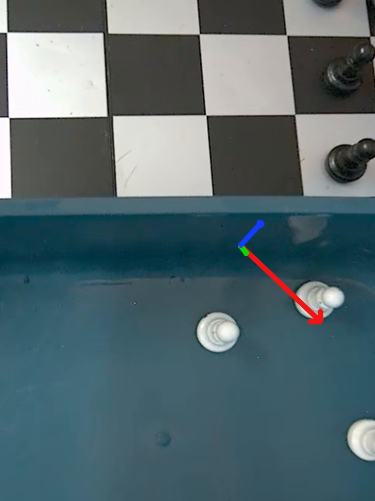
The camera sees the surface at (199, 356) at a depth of 212 millimetres.
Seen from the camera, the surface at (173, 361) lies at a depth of 210 millimetres.
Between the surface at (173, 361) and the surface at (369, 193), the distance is 103 millimetres.
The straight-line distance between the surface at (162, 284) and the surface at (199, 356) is 33 millimetres.
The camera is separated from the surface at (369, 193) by 215 millimetres.
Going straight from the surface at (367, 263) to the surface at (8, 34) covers 165 millimetres.
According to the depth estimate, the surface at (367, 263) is 216 millimetres from the camera.
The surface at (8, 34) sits 204 millimetres from the camera.
